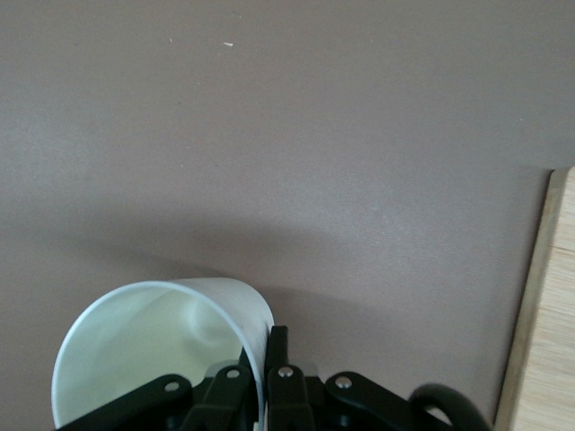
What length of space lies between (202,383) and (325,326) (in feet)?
0.366

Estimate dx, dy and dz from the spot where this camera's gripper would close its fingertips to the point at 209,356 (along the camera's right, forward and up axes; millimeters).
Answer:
(-37, 45, -24)

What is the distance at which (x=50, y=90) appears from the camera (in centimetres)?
22.7

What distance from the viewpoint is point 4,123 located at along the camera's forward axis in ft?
0.742

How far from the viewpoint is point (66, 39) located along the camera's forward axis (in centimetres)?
22.8

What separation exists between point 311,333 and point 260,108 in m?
0.147

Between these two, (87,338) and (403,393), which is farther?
(403,393)

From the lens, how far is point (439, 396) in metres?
0.187

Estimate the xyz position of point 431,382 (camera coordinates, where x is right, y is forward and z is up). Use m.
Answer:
(0.087, 0.211, -0.102)

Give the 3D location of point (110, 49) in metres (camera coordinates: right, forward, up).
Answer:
(-0.118, 0.227, 0.110)

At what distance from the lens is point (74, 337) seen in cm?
14.2

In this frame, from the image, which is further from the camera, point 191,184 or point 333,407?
point 191,184

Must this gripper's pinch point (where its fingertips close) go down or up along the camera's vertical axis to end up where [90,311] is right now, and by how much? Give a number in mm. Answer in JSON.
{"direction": "up", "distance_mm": 20}

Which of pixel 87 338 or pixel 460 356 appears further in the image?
pixel 460 356

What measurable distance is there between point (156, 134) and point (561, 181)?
0.832 ft

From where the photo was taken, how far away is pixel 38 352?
219mm

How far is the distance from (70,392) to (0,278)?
5.04 inches

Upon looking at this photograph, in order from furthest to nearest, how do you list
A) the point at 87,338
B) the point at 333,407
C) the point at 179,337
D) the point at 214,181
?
the point at 214,181 > the point at 179,337 > the point at 87,338 > the point at 333,407

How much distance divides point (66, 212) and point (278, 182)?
13.8 cm

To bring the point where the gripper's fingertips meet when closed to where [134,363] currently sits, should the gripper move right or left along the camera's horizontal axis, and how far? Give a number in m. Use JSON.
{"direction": "left", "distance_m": 0.066}

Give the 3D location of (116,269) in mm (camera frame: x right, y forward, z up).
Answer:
(-111, 220, -34)

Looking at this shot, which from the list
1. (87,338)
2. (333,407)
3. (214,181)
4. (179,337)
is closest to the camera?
(333,407)

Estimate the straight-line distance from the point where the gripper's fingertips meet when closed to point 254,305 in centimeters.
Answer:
2.2

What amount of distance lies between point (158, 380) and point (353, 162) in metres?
0.163

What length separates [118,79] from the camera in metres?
0.226

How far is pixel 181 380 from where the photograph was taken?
0.112m

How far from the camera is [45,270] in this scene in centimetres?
22.1
